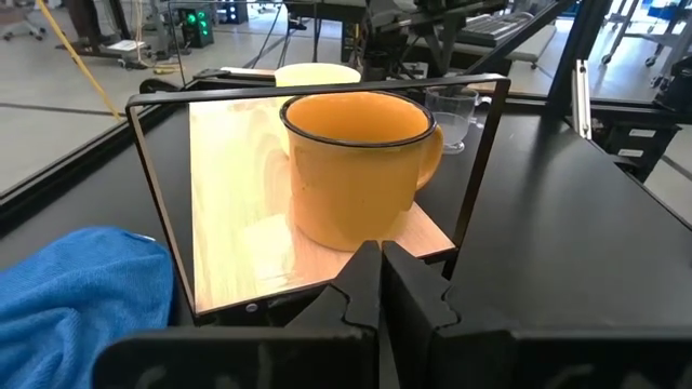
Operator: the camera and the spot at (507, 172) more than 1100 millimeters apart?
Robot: No.
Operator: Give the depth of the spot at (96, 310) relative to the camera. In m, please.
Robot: Approximately 0.253 meters.
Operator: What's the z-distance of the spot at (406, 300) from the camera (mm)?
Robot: The camera is 75 millimeters from the spot at (406, 300).
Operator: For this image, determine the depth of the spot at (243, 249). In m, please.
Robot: Somewhere near 0.266 meters.
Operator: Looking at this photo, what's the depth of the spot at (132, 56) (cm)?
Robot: The spot at (132, 56) sits about 376.9 centimeters away.
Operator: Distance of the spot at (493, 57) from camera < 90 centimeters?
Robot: Yes.
